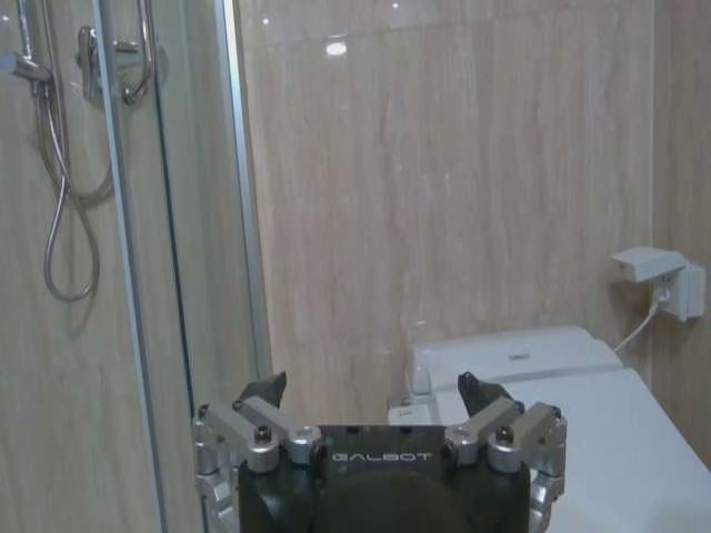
### Not the pixel distance, the real one: how far is the point at (527, 61) from the point at (352, 356)?
Somewhere around 74.5 cm.

### How far off is the point at (374, 376) from the point at (648, 39)?
~97.7 cm

### camera to the point at (250, 217) distance pls
93.1 cm from the camera.

### Looking at this photo, what's the depth of the point at (374, 376)?
The depth is 96.3 cm.

### From where this photo was taken, how far away is the point at (527, 61)?
Around 94.4 cm.

### Find the real distance, not the image one, between the point at (226, 219) and the point at (504, 264).
Best guess: 72.3 cm.

### Where along the depth axis is the point at (504, 264), counting from the camera?
That's 97.2 cm.

